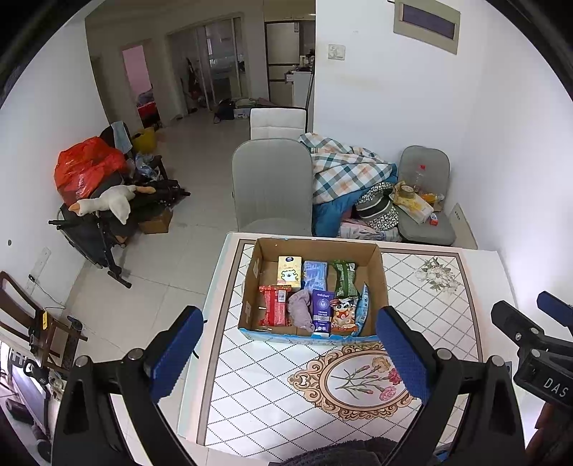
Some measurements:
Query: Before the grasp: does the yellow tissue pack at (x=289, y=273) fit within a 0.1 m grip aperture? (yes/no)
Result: yes
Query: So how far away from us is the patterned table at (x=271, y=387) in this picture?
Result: Close to 43.8 cm.
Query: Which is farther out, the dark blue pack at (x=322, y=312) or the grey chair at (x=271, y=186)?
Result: The grey chair, by depth.
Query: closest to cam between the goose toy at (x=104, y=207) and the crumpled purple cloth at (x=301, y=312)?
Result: The crumpled purple cloth is closer to the camera.
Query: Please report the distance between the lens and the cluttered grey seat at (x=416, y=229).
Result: Depth: 109.4 cm.
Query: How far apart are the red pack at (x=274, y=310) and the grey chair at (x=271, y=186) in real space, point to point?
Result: Just about 65.0 cm.
